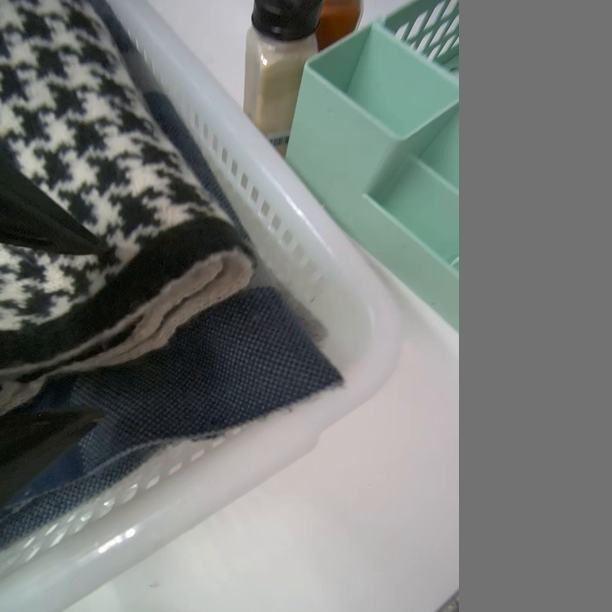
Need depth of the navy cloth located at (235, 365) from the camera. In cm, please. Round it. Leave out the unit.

11

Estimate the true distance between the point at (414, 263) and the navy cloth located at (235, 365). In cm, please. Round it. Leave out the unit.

18

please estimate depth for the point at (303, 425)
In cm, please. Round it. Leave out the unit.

10

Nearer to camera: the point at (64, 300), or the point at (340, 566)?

point at (64, 300)

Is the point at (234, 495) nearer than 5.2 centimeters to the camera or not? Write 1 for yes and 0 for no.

0

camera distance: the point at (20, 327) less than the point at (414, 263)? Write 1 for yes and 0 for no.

1

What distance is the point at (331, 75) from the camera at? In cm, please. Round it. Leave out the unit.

21

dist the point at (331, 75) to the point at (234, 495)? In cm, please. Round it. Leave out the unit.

28

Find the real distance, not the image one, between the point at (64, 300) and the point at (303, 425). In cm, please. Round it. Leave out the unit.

10

